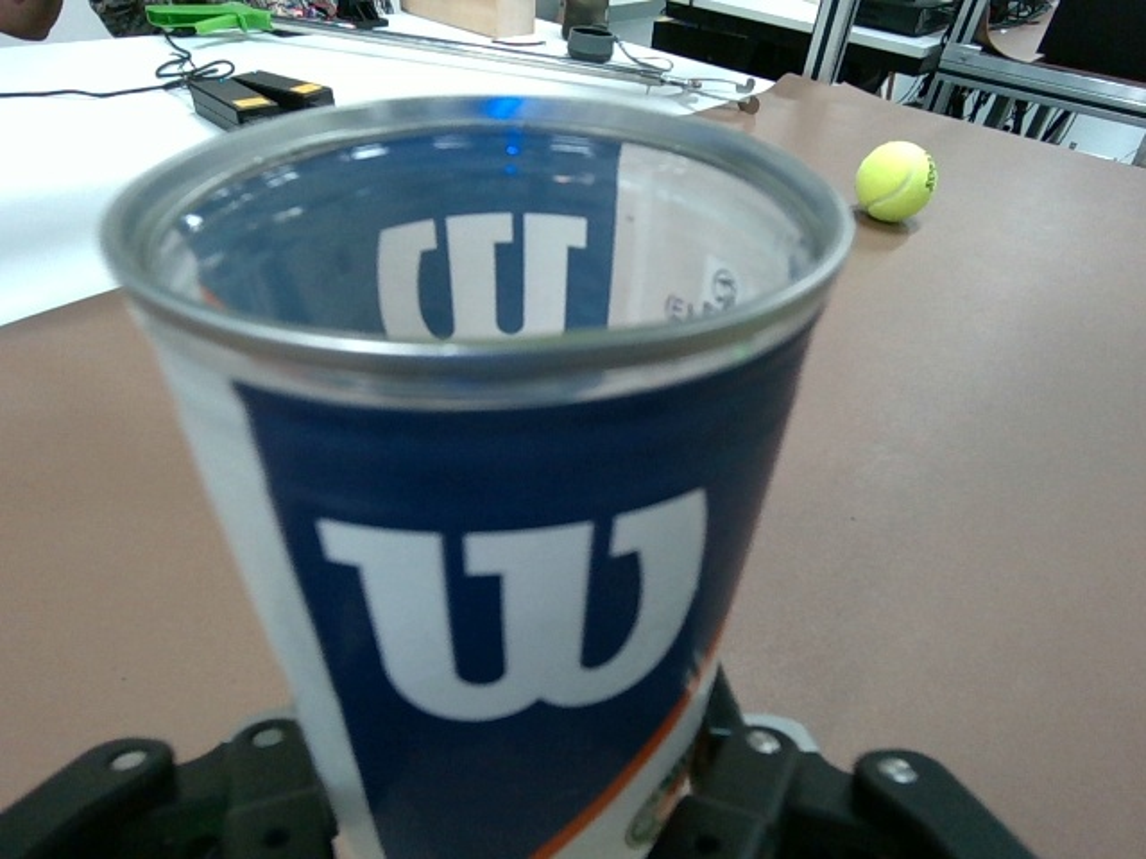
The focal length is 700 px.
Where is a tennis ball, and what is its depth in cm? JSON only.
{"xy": [897, 174], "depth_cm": 61.5}
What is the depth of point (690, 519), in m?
0.071
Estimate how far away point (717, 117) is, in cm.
90.8
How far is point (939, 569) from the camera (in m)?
0.324
